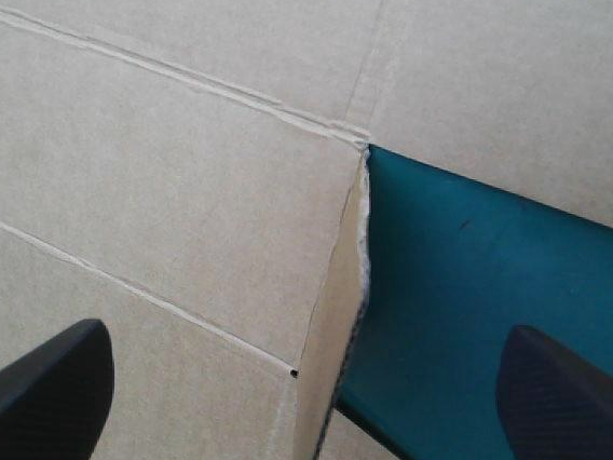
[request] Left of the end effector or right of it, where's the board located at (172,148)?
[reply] left
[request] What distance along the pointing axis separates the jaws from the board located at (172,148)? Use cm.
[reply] around 10.9 cm
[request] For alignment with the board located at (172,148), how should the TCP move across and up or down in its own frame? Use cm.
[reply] left: 5.4 cm, up: 2.4 cm
